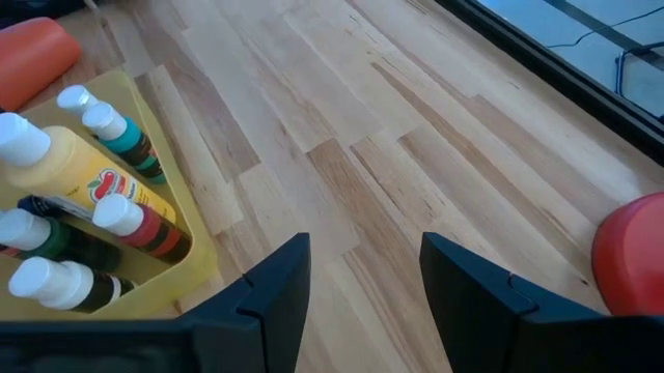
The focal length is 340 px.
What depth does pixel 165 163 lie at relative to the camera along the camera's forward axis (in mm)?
314

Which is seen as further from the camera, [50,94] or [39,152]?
[50,94]

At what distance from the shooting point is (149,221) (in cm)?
26.6

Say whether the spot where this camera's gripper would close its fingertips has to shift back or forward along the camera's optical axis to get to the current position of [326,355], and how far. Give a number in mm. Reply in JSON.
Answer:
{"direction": "forward", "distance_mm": 165}

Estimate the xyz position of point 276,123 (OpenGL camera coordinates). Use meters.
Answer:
(-0.073, 0.073, -0.392)

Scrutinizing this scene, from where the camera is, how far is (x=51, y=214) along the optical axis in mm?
302

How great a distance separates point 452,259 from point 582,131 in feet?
1.162

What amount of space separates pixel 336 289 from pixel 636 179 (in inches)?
11.85

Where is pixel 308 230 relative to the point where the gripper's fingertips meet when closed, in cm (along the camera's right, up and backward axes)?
(-4.0, -2.5, -21.7)

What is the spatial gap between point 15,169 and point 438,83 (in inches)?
15.31

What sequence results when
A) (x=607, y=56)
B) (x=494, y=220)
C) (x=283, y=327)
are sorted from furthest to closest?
(x=607, y=56), (x=494, y=220), (x=283, y=327)

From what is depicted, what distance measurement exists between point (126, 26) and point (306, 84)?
1.075ft

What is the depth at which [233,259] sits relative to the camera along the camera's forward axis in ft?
1.052

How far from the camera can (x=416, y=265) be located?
301mm

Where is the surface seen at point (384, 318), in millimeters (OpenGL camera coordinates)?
(38, -112, -283)

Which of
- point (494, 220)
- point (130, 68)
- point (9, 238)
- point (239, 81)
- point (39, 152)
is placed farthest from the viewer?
point (130, 68)

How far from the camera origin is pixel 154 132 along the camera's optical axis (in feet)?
1.133

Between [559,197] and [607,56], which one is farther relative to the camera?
[607,56]

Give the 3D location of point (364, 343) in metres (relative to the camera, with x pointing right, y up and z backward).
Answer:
(0.021, -0.130, -0.276)

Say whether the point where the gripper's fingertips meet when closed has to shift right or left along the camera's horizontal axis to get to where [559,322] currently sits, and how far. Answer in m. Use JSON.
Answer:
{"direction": "right", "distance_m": 0.022}

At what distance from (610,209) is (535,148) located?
8.5 cm

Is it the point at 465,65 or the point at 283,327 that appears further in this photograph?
the point at 465,65

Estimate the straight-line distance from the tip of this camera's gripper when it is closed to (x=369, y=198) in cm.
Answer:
22.7

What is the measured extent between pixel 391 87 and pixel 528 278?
0.248 metres

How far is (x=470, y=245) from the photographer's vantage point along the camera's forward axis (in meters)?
0.304

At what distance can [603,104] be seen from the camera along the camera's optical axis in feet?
1.121

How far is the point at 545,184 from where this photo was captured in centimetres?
32.3
